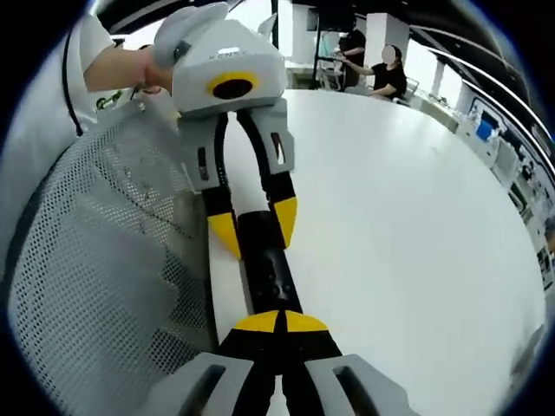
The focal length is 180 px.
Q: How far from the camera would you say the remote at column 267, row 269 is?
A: Roughly 15.7cm from the viewpoint.
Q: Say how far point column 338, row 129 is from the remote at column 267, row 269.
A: Around 34.3cm, point to point.
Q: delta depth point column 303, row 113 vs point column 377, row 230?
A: Looks like 21.4cm.
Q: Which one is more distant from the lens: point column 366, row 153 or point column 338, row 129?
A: Probably point column 338, row 129.
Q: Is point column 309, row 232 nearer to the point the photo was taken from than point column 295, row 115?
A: Yes.
